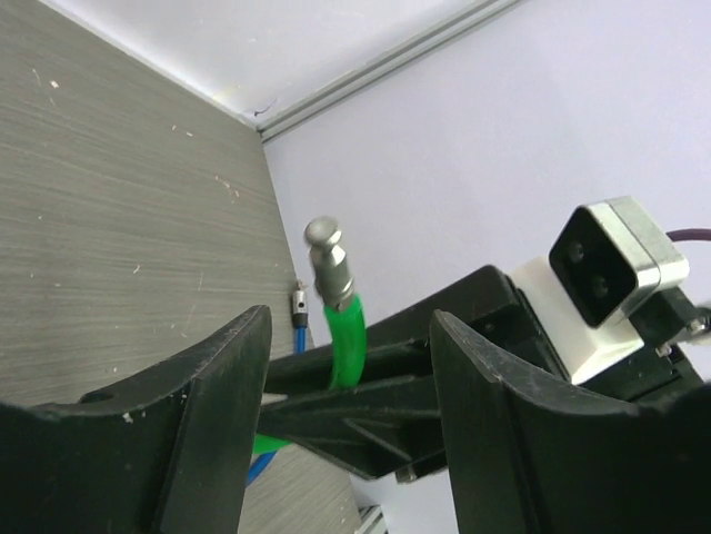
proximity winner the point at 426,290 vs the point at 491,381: The point at 491,381
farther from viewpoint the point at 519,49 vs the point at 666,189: The point at 519,49
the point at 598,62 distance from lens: 65.5 cm
